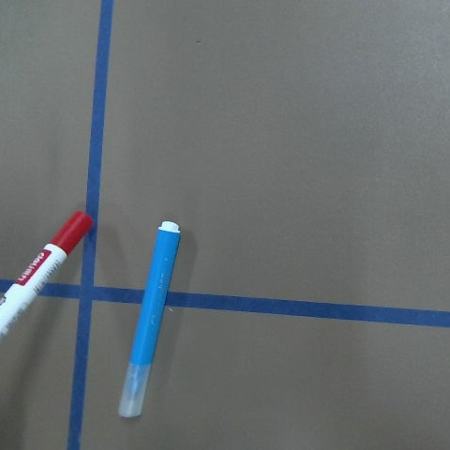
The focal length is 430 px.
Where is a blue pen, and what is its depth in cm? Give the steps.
Location: (169, 233)
Edge pixels: (128, 416), (171, 222)
Span in pixels = sqrt((171 - 128)**2 + (416 - 222)**2) = 199 px
Real span ~ 13.4 cm
Distance = focal length * real span / span in pixels = 430 * 13.4 / 199 = 29.0 cm
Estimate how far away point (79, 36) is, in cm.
32.9
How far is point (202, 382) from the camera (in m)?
0.30
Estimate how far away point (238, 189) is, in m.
0.30
